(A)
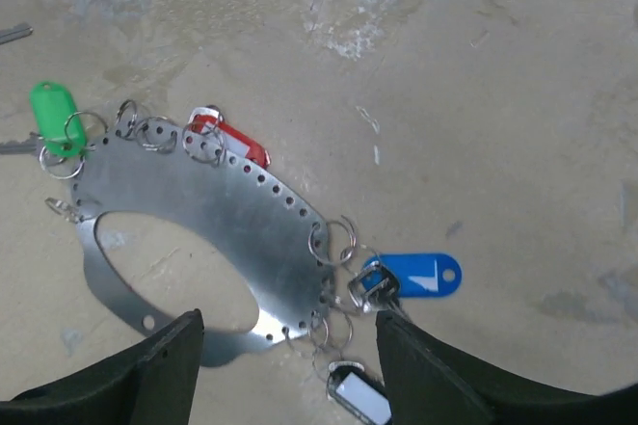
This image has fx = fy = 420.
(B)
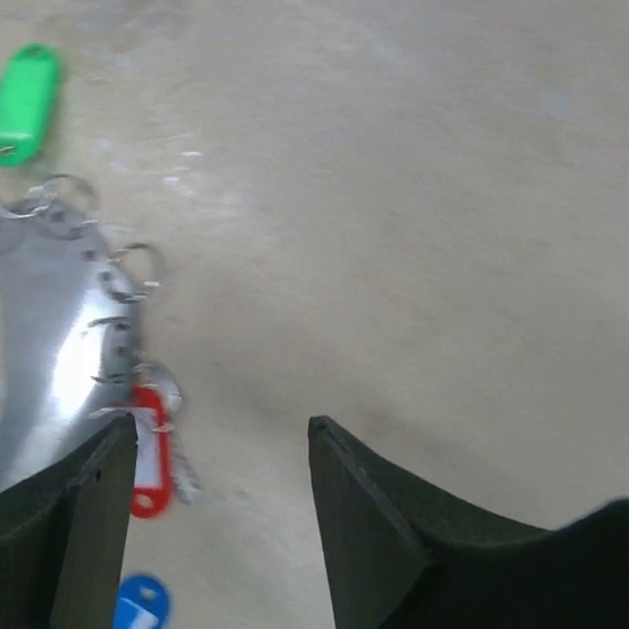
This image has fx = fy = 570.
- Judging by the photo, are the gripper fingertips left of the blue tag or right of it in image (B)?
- right
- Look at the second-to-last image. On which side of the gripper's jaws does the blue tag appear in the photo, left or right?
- right
